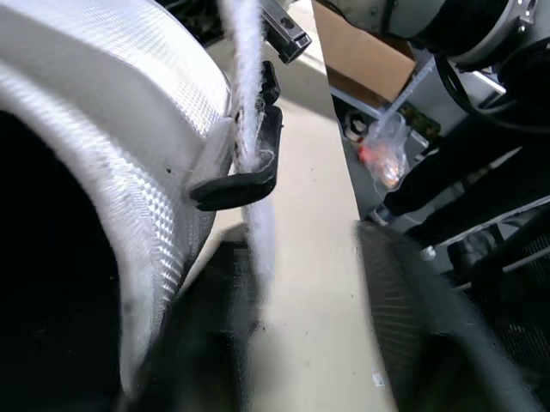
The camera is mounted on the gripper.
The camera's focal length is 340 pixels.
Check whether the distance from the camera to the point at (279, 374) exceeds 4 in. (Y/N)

Y

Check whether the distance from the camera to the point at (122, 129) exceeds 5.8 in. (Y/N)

N

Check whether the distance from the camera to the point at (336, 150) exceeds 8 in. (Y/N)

Y

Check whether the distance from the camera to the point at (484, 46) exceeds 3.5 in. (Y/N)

Y

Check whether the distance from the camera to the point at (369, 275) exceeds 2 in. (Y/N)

Y

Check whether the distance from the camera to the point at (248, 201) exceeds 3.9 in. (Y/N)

N

